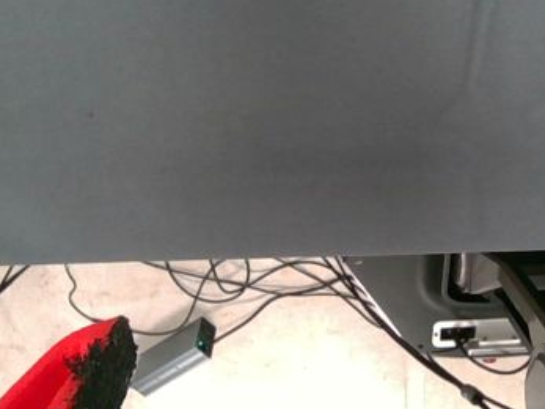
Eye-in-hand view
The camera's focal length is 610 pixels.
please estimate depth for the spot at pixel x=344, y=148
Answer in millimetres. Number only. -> 212
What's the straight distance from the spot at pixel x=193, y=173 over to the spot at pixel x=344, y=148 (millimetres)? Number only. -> 54
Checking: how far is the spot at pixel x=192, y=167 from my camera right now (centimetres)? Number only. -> 21.9
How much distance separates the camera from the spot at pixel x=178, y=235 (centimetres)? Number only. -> 23.4
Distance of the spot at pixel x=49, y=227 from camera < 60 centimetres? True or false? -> True.
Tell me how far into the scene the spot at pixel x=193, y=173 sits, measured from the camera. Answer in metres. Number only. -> 0.220
